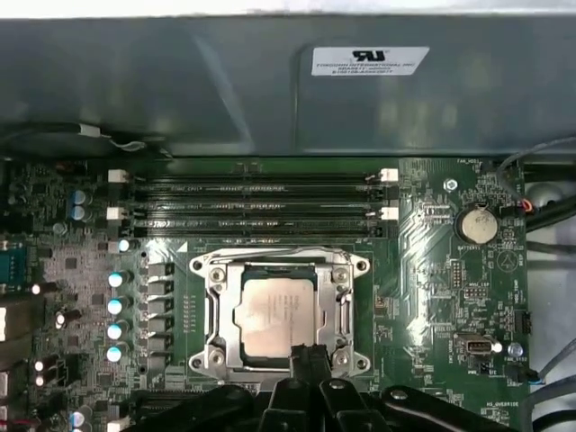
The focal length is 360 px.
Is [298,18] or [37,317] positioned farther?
[37,317]

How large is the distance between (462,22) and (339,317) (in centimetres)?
15.4

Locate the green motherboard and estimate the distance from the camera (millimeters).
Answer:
[432, 298], 204 millimeters

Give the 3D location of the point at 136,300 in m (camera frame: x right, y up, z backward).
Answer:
(-0.087, -0.046, -0.205)

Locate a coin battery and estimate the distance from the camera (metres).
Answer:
(476, 226), 0.200 metres

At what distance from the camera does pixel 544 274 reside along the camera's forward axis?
218 mm

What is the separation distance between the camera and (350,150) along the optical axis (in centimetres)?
20.2

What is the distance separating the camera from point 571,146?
191 millimetres

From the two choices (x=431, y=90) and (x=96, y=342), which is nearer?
(x=431, y=90)

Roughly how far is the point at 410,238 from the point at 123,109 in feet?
0.528

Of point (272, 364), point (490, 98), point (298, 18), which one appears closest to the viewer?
point (298, 18)

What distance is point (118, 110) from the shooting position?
143mm

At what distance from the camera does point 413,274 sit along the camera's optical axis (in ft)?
0.672

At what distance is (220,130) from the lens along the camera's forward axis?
0.170 metres

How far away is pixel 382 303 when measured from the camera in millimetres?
204

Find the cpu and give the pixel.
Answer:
(277, 313)

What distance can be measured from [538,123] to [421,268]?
0.303ft

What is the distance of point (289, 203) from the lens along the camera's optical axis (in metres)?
0.206

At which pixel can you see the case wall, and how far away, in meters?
(271, 90), 0.120 meters

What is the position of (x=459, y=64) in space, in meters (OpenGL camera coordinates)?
(0.050, 0.044, -0.101)

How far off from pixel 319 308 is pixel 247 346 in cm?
4.5
